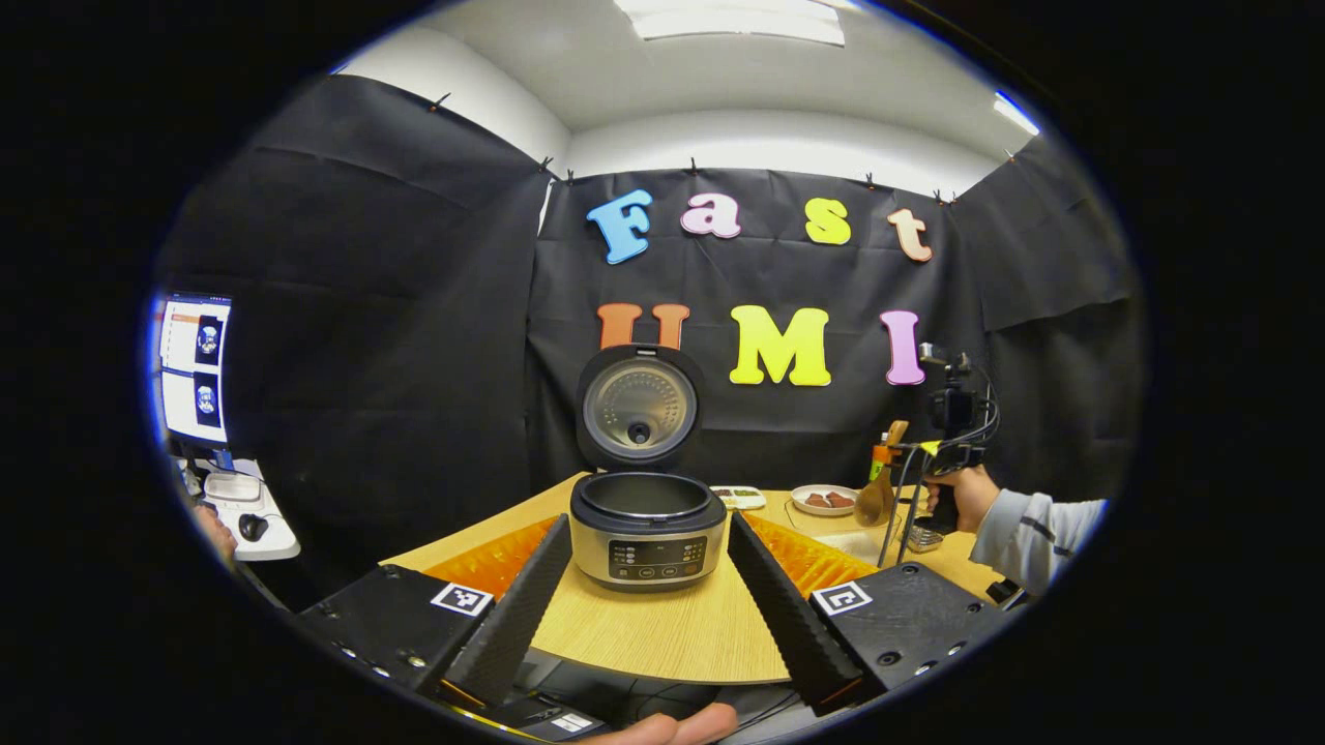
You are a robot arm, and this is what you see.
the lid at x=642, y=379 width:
19 cm
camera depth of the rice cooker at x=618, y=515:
38 cm
